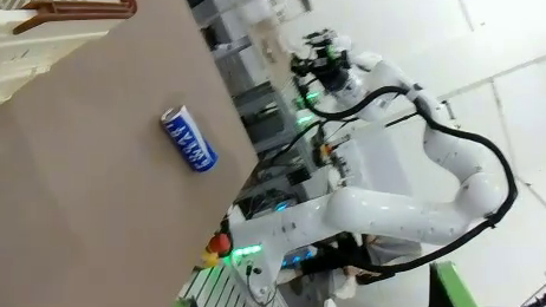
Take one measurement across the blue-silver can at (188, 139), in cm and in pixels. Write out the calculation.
Real size ≈ 14.1 cm
Endpoints: (169, 109), (208, 169)
Size in the image = √((208 - 169)² + (169 - 109)²) = 72 px
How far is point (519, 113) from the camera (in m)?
4.186
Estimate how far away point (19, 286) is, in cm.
35.2
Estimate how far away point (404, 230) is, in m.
0.995
